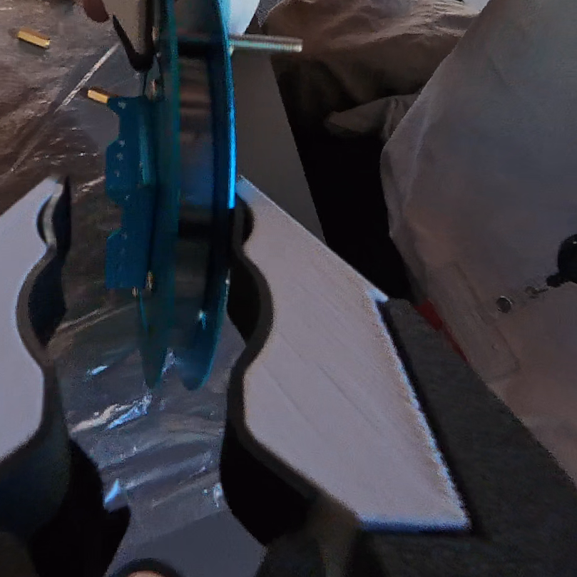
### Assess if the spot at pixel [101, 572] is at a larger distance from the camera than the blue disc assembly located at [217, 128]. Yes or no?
yes

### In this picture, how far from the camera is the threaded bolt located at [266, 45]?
144 millimetres

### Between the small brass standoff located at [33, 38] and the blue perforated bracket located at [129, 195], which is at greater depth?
the small brass standoff

